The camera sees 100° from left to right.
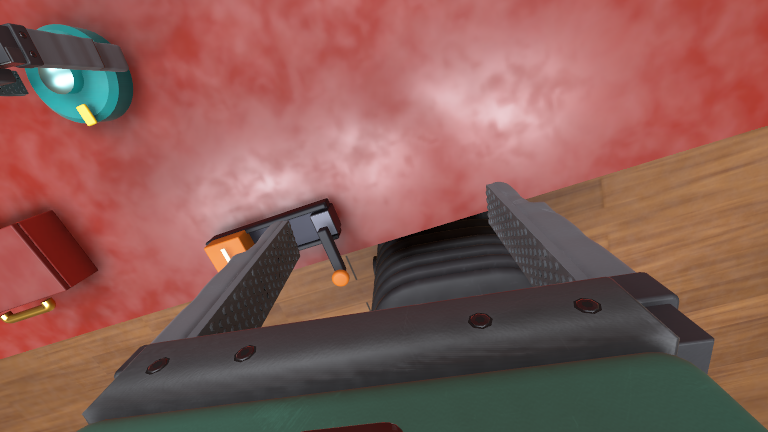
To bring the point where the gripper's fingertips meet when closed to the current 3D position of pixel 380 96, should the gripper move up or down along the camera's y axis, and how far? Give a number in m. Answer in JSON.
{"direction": "up", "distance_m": 0.141}

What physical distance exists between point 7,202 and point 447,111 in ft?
1.945

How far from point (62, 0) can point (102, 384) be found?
199.0 centimetres

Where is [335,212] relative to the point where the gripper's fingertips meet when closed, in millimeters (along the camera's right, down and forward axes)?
(-66, -8, 240)

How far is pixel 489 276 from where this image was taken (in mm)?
463

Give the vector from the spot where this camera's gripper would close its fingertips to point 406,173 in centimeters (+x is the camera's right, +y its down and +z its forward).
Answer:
(2.6, -5.7, 22.5)

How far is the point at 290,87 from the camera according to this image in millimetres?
376

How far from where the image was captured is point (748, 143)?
44.34 inches

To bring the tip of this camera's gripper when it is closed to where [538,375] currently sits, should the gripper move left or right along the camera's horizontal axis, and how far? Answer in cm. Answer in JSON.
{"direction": "right", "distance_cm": 2.2}

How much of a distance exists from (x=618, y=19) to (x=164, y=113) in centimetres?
51.8

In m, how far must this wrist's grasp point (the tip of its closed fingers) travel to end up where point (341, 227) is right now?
0.262

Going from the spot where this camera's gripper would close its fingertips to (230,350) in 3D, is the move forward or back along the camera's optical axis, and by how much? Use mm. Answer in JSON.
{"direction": "back", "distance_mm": 113}

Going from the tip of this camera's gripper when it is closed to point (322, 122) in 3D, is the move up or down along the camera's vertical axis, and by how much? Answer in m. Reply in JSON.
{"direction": "up", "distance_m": 0.115}

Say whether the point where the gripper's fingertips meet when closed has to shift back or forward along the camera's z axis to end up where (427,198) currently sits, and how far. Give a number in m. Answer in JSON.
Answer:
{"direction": "forward", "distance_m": 0.236}

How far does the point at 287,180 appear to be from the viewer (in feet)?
1.370

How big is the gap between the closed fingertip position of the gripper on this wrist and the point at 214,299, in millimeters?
97

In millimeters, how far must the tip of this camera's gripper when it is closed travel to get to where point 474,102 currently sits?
255

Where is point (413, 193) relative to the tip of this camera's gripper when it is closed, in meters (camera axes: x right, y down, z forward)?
(0.035, -0.032, 0.234)

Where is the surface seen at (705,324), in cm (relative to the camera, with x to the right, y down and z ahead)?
(138.7, 46.8, 140.9)

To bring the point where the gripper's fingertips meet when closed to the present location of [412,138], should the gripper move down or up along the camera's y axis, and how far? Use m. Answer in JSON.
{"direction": "up", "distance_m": 0.097}
